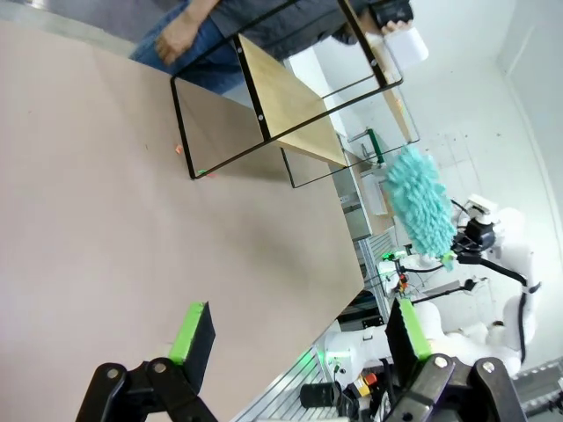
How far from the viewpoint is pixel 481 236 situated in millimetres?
640

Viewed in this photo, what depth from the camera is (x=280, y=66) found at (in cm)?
57.8

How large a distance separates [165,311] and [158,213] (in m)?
0.144

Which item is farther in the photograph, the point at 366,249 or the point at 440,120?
the point at 440,120

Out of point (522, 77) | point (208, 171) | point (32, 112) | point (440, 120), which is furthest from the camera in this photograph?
point (440, 120)

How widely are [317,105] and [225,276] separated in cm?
45.9

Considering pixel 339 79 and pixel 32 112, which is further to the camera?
pixel 339 79

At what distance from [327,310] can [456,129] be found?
11.574ft

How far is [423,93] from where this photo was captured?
3.596 m

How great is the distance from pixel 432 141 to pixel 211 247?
3810 mm

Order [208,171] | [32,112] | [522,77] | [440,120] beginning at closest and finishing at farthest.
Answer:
[32,112], [208,171], [522,77], [440,120]

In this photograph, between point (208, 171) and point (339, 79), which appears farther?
point (339, 79)

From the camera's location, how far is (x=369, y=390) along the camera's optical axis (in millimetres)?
1120

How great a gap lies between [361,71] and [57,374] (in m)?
3.470

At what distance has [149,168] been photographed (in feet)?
1.473

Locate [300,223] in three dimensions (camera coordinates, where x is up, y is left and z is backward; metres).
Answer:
(0.011, -0.035, -0.894)

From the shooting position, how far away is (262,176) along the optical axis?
2.554 feet

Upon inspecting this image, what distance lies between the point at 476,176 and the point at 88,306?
3.997 meters

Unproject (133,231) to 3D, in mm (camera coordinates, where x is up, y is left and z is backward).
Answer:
(-5, 206, -390)

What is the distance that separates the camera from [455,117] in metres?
3.419

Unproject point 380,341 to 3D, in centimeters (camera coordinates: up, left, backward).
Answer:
(-40.3, -32.7, -104.3)

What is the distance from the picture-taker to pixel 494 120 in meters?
3.154

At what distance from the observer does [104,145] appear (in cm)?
37.9
